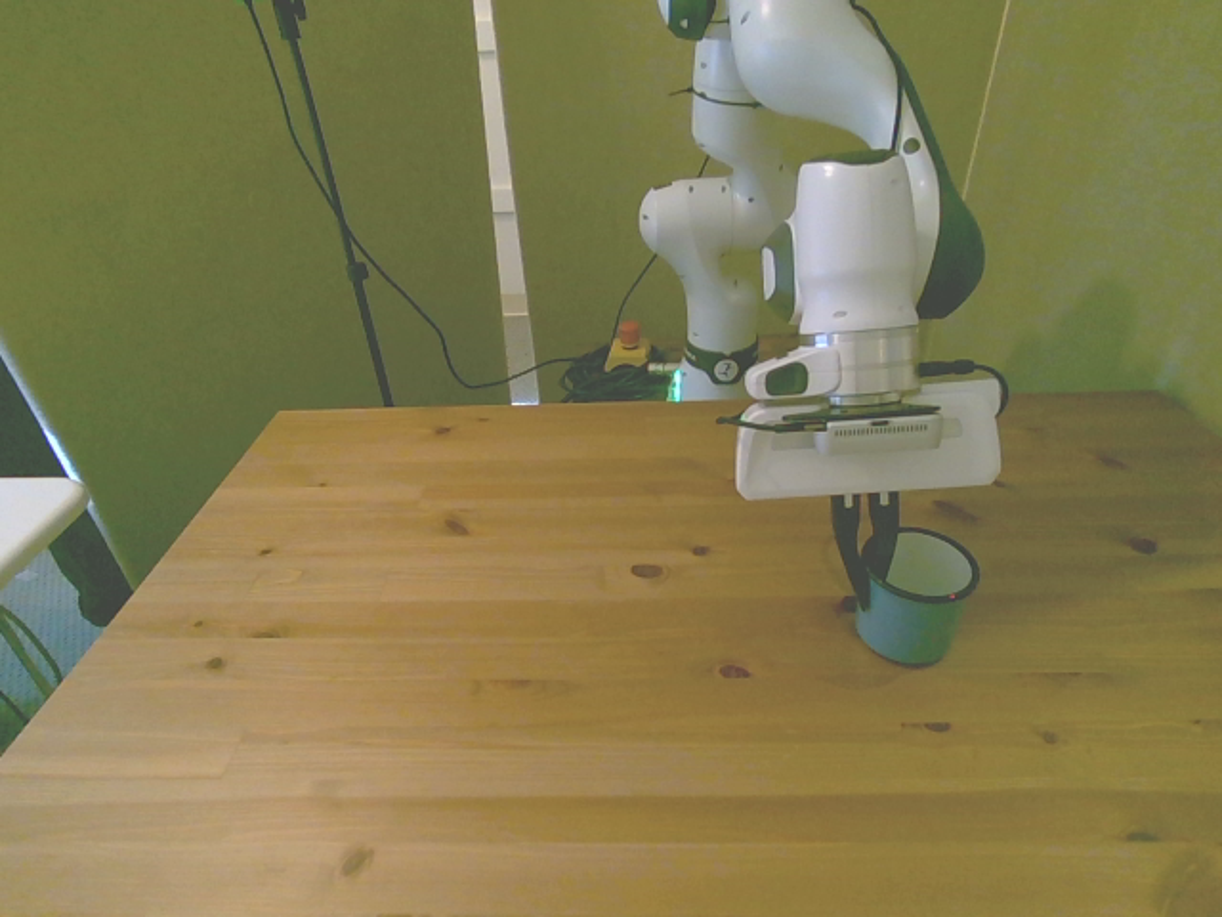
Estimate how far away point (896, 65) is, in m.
0.655
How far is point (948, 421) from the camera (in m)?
0.564
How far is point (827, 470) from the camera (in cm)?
57.9
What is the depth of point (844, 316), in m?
0.537
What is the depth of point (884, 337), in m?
0.532
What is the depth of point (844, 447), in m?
0.575
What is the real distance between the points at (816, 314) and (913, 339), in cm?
7.2
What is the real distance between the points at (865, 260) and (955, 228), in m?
0.134
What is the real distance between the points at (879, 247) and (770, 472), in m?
0.181
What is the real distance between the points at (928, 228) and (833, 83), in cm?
16.7
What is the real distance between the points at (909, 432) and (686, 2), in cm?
52.0
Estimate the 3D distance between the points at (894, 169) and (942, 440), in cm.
19.9
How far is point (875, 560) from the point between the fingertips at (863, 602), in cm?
4.1
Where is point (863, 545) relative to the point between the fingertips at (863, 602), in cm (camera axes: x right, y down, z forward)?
-0.7, -4.9, -2.0
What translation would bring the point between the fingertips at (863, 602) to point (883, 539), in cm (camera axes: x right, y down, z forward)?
0.7, -5.4, -2.3
